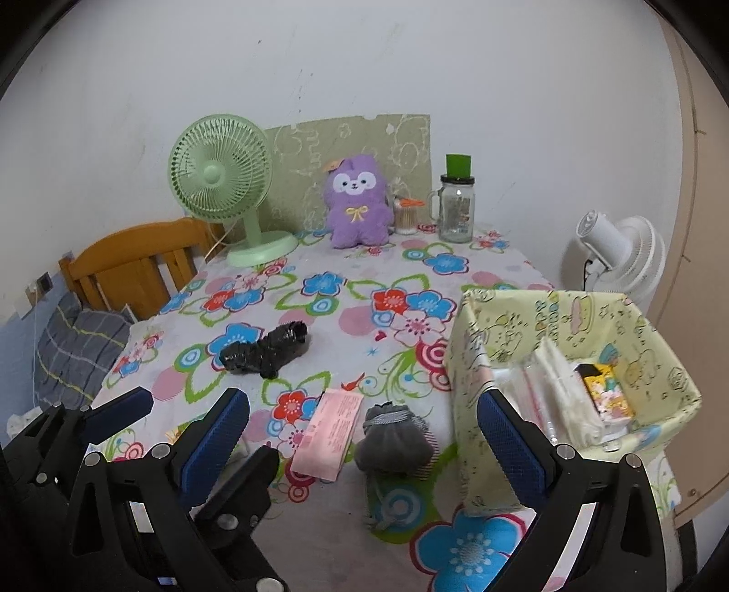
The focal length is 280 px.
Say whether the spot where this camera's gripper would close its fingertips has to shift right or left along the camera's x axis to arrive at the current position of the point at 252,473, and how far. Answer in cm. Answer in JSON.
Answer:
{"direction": "left", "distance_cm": 4.3}

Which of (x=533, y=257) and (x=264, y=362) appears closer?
(x=264, y=362)

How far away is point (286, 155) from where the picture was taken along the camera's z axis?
0.588 meters

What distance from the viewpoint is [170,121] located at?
497 mm

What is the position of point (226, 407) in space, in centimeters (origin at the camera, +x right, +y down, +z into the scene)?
(-5.0, 3.5, 9.2)

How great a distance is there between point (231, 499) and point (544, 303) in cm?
25.6

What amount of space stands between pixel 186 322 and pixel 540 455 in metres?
0.477

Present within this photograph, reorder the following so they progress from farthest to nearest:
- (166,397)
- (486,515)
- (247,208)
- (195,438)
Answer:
(247,208)
(166,397)
(486,515)
(195,438)

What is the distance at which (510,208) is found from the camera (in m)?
0.638

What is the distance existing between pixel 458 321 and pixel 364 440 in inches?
4.73

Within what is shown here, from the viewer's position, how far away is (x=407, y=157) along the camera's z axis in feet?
1.927

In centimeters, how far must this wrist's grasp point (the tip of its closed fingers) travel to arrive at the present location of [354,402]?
13.0

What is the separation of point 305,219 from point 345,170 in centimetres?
18.0

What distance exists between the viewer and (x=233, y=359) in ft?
0.879

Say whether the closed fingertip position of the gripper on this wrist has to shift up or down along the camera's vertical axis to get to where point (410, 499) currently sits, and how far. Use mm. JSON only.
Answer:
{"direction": "down", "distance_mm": 104}

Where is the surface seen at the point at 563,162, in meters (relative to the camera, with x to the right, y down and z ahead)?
(0.551, -0.410, 0.540)

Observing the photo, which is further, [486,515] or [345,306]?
[345,306]

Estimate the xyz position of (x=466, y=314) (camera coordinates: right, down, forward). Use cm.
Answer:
(7.6, 0.2, 19.6)

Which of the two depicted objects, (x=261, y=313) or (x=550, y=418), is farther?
(x=261, y=313)

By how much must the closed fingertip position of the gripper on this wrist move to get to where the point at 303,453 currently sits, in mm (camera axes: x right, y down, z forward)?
(-49, 80, 79)

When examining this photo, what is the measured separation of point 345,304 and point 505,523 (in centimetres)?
33.1

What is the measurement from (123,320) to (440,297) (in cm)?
101.9

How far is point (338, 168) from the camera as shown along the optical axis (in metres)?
0.564

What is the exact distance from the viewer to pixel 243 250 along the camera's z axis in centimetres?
57.9

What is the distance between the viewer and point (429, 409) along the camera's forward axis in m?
0.243

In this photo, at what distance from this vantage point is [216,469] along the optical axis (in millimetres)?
74

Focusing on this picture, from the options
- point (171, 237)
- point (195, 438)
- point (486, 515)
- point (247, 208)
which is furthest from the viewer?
point (171, 237)
